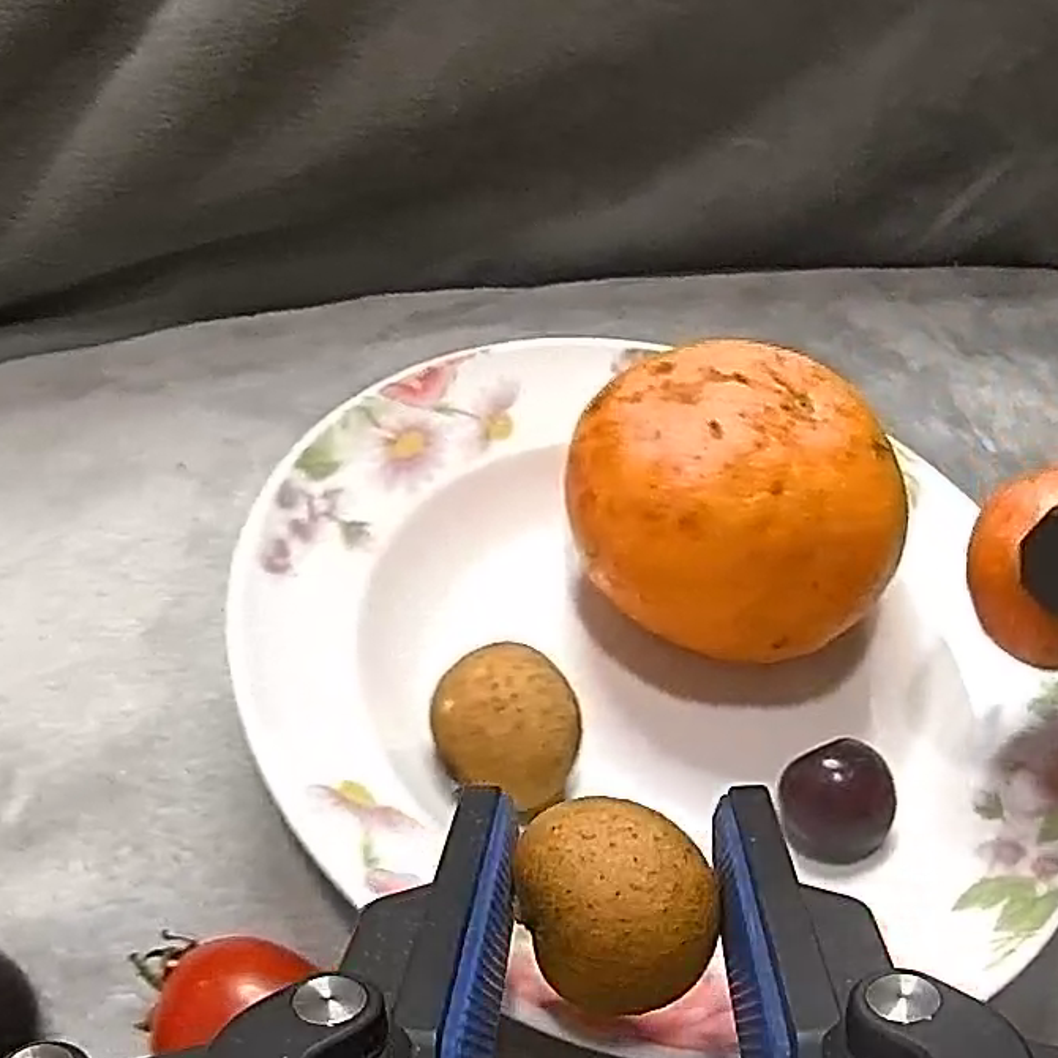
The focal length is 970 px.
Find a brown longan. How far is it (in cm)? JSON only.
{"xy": [506, 703], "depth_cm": 16.6}
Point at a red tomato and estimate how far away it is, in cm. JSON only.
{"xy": [225, 986], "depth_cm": 12.2}
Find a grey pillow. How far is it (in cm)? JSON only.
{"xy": [160, 22], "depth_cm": 19.3}
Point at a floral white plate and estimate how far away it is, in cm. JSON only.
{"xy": [352, 622], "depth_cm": 18.1}
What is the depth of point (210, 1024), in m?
0.118
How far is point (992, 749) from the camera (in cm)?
19.4
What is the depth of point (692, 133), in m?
0.308
